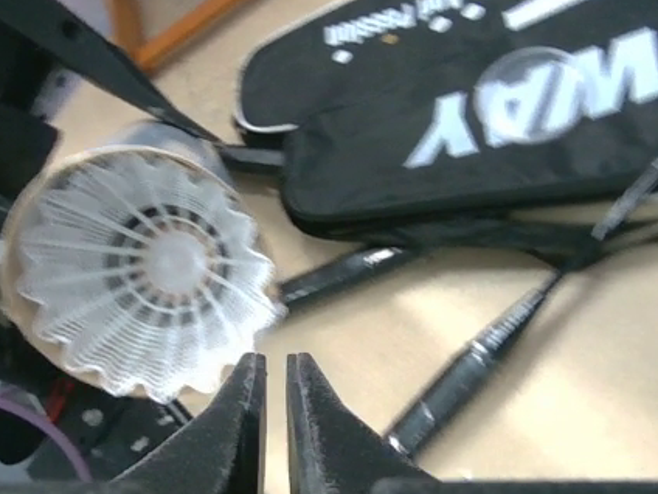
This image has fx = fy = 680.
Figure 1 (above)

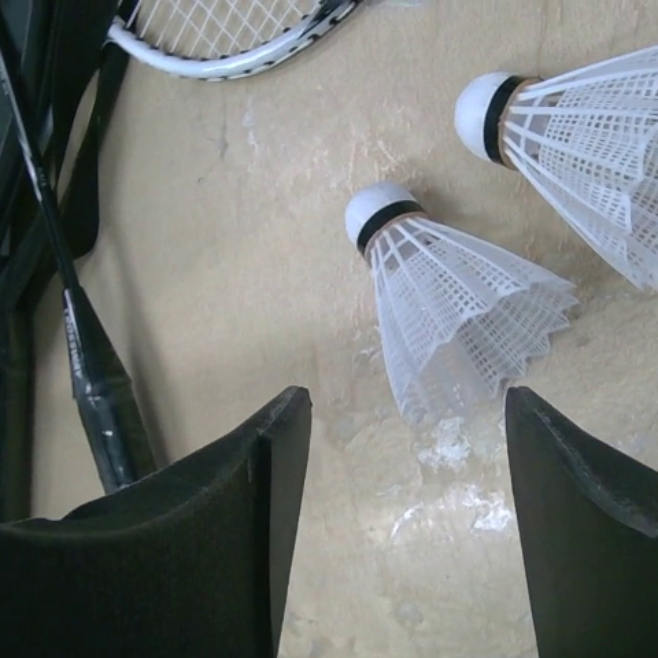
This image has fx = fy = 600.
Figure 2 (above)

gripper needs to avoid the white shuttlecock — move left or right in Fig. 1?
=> right
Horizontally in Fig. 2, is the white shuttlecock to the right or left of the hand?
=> right
